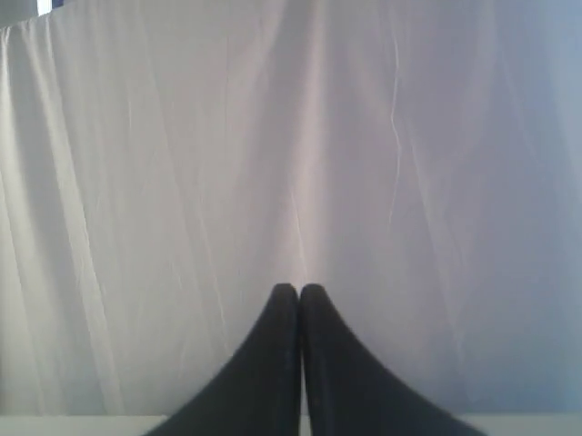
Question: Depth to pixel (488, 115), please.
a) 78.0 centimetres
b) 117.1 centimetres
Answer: a) 78.0 centimetres

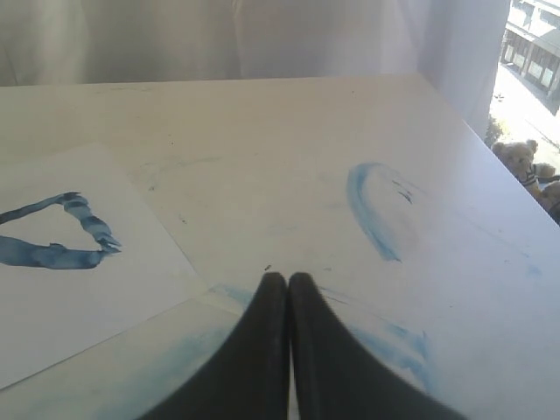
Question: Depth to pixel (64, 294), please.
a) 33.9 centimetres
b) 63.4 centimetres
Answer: a) 33.9 centimetres

